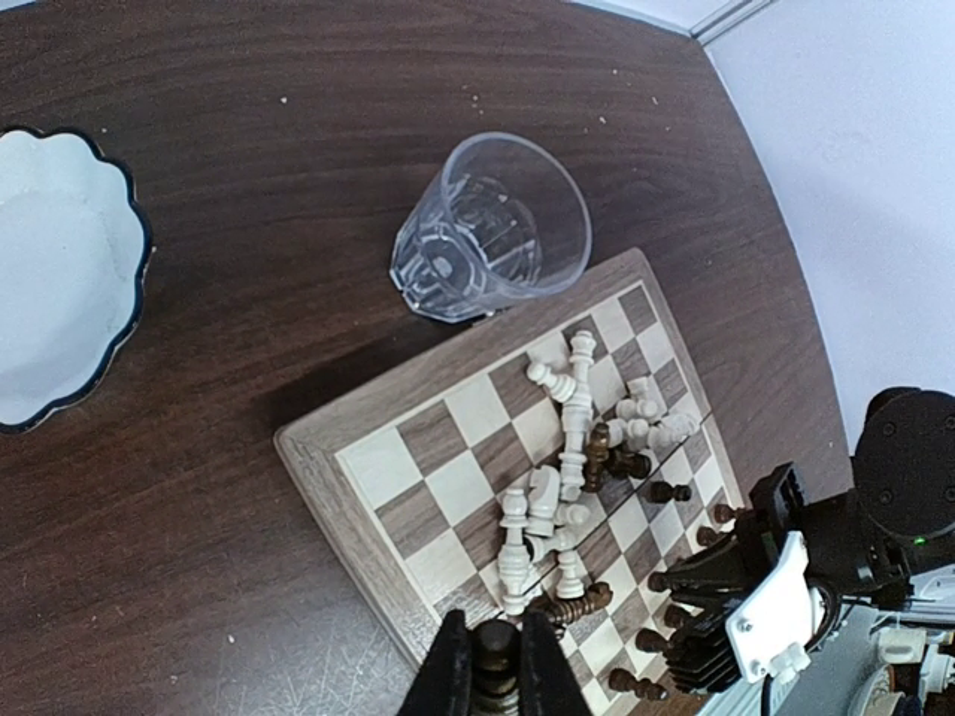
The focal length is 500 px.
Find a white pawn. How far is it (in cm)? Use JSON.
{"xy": [558, 384], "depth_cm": 28.6}
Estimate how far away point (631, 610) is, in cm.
30.5
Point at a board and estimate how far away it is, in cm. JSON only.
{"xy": [403, 469], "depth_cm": 24.3}
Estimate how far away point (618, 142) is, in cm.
41.8
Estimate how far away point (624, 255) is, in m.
0.354
